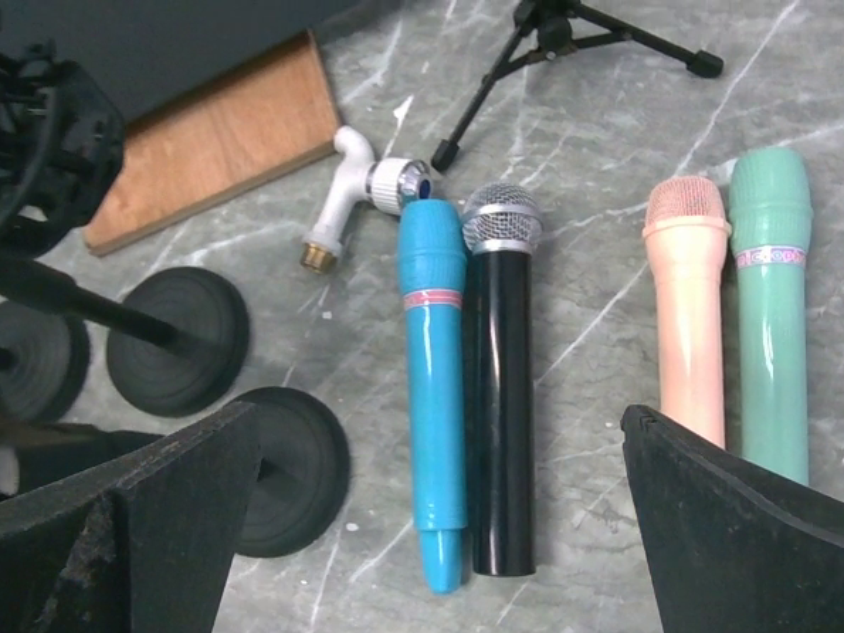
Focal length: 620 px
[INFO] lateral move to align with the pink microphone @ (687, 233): 13 cm to the right
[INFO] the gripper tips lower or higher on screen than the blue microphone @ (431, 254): lower
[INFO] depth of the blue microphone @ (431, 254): 38 cm
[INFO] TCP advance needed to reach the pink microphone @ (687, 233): 18 cm
